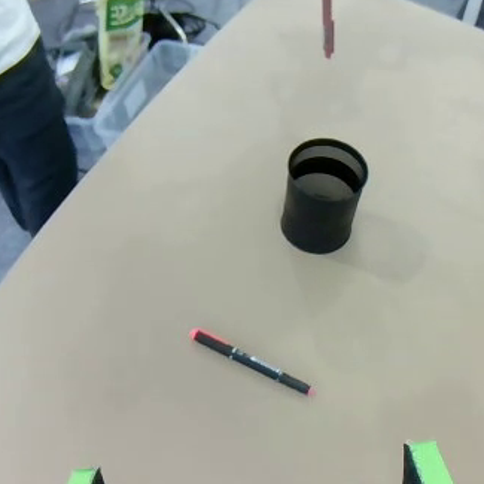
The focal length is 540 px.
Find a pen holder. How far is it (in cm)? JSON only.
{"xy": [326, 167], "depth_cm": 56.5}
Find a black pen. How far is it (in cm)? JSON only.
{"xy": [197, 334], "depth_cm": 54.8}
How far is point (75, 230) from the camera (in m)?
0.610
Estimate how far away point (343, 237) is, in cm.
59.3
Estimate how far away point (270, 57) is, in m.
0.748
